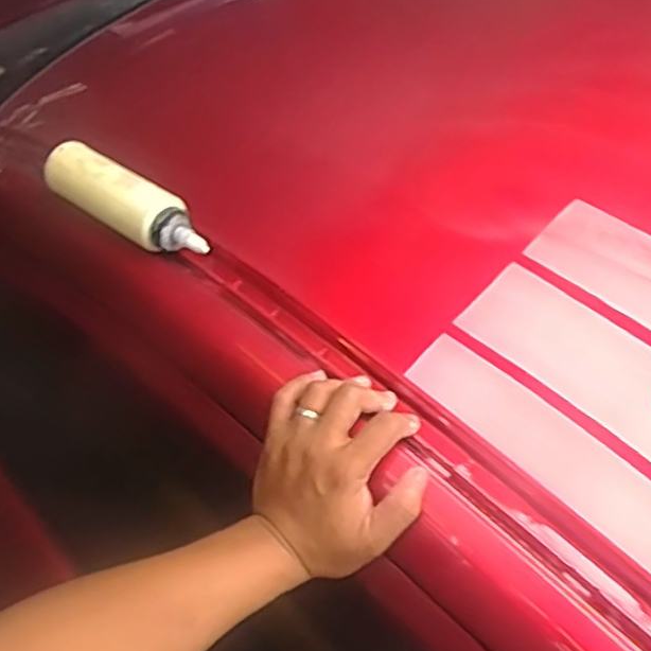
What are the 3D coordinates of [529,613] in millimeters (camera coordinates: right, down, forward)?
(140, 198, 487)

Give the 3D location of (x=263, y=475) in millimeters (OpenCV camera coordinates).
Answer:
(-48, 114, 527)

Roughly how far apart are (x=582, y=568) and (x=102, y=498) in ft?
6.907

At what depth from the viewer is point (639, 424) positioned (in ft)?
2.154

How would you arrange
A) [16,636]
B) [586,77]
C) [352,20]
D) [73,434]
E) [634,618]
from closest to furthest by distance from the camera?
1. [16,636]
2. [634,618]
3. [586,77]
4. [352,20]
5. [73,434]

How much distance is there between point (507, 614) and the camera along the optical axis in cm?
49.2

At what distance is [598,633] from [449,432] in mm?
179

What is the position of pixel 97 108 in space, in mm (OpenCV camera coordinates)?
(-397, -377, 1166)

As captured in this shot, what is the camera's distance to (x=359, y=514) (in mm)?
481

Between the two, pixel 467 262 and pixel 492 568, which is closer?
pixel 492 568

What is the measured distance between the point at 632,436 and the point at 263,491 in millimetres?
356

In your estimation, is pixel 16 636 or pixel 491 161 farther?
pixel 491 161

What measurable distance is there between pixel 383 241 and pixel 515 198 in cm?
13.7

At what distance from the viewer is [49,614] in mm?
375

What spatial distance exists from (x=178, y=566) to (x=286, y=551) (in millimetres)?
82

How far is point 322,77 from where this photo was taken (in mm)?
780

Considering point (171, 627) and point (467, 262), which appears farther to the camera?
point (467, 262)

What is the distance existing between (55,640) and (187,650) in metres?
0.090

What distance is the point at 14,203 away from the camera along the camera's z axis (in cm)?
125.9

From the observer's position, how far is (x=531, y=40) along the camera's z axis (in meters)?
0.828

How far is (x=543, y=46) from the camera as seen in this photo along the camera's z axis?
81.6cm

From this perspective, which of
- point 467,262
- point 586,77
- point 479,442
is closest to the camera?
point 479,442

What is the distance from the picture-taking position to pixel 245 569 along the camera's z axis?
465 mm
